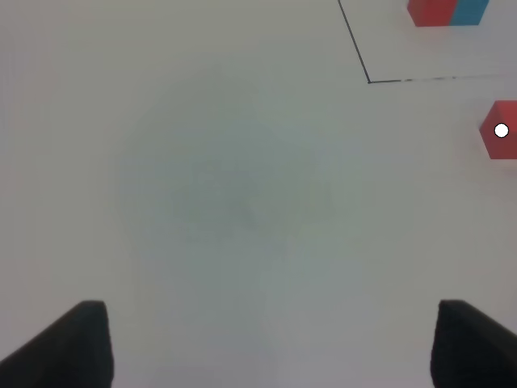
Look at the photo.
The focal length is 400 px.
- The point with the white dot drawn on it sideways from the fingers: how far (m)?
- 0.258 m to the right
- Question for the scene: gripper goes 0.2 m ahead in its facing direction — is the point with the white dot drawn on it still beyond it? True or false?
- True
